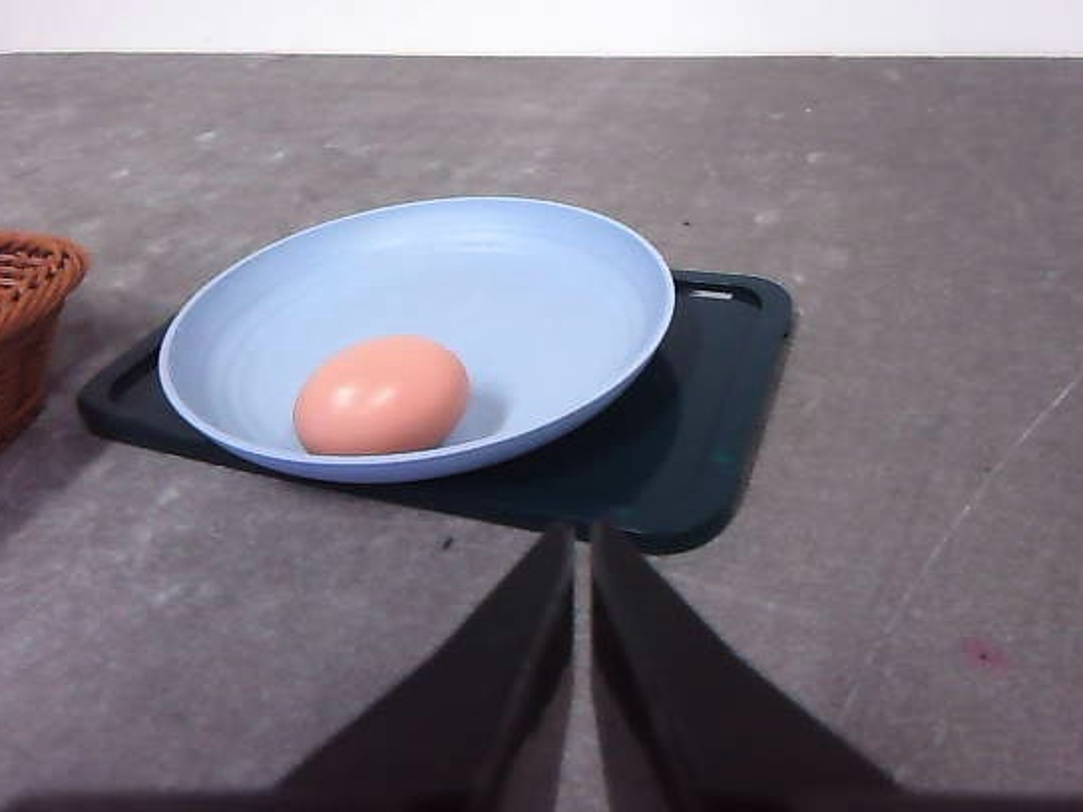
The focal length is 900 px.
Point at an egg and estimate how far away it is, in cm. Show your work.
Position in the image: (383, 395)
Endpoints: (299, 395), (468, 395)
Span in the image = 468 - 299 = 169 px
Real span ≈ 5.5 cm
Depth = focal length · real span / span in the image = 900 · 5.5 / 169 = 29.3 cm
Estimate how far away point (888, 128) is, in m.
0.555
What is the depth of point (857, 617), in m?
0.253
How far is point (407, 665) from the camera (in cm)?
25.1
